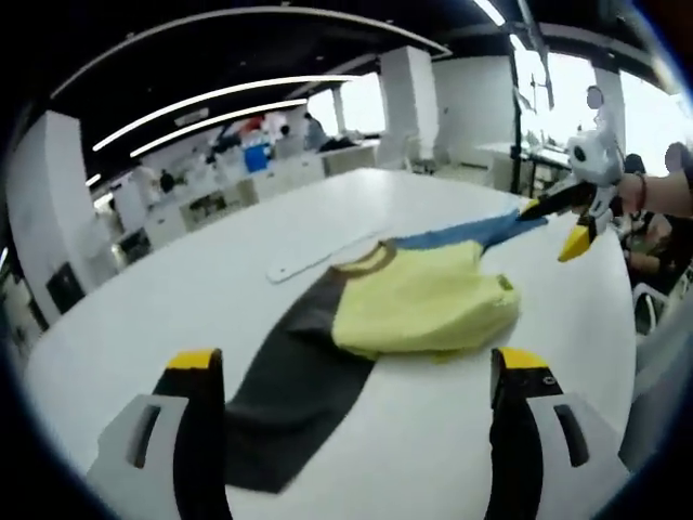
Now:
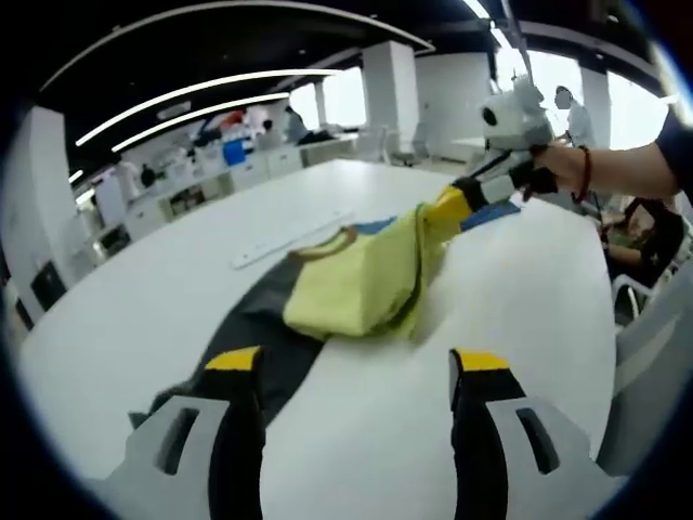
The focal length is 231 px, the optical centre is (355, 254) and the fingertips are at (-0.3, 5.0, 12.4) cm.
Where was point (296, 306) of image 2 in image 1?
[344, 324]
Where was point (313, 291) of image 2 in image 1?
[360, 310]
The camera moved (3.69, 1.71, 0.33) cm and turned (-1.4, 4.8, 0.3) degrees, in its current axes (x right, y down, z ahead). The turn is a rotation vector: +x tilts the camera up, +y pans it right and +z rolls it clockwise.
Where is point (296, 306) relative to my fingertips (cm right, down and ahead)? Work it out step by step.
Match in image 1: (344, 324)
Lens distortion: too large to triangulate
Depth ~ 26.3 cm
Right of the camera ~ -7.0 cm
Down from the camera ~ 6.1 cm
From the fingertips = (right, down, depth) - fingertips = (-7.0, 6.1, 26.3) - (-0.3, 5.0, 12.4) = (-6.7, 1.1, 13.9) cm
Between the fingers? no
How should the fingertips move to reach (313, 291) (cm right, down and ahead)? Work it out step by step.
Match in image 1: (360, 310)
Lens distortion: small
With the camera's turn undone = (360, 310) rotated by (1.4, -4.8, -0.3) degrees = (341, 304)
Parallax in x = 341 - 313 = 28 px
Pixels from centre = 341 - 355 = -14 px
Depth = (focal length * move right - pixels from centre * move ahead) / parallax = (231 * 3.69 - (-14) * 0.33) / 28 = (852.39 - (-4.62)) / 28 = 857.01 / 28 = 30.6 cm
Right of the camera ~ -5.7 cm
Down from the camera ~ 5.0 cm
From the fingertips = (right, down, depth) - fingertips = (-5.7, 5.0, 30.6) - (-0.3, 5.0, 12.4) = (-5.4, 0.0, 18.2) cm
Between the fingers? no
